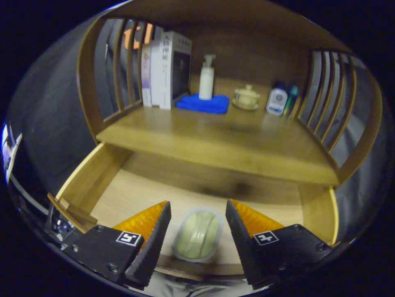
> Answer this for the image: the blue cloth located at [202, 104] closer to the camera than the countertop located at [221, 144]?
No
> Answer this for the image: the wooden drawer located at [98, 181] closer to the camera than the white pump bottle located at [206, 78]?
Yes
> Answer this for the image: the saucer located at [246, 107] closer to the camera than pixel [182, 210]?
No
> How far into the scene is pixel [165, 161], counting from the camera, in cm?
33.9 centimetres from the camera.
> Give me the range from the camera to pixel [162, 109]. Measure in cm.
Its depth is about 34.3 centimetres.
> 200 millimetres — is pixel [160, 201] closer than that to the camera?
No
